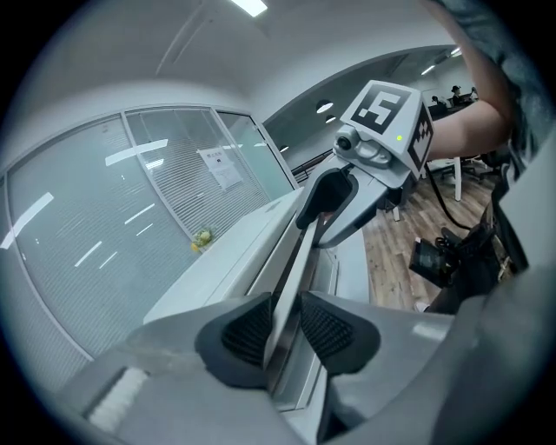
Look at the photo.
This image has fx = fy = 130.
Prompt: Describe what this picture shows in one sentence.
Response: A fisheye view of an office-like room shows two grippers, one with black-and-white square markers near a person's arm, at a long white object beside a glass partition.

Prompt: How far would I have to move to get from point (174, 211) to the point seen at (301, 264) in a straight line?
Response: 41.1 in

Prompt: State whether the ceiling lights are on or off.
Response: On

